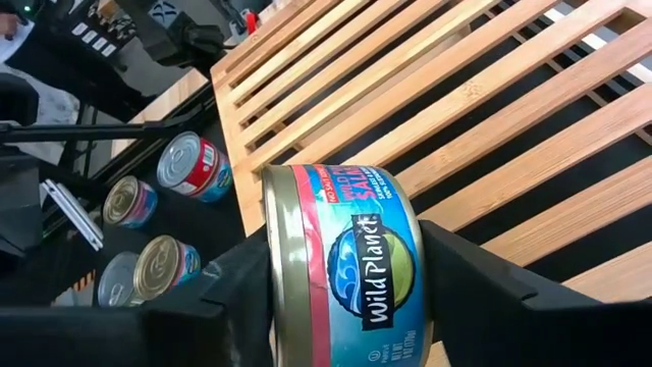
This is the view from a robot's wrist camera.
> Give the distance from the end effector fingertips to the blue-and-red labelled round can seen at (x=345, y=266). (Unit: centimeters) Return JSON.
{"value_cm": 2.3}
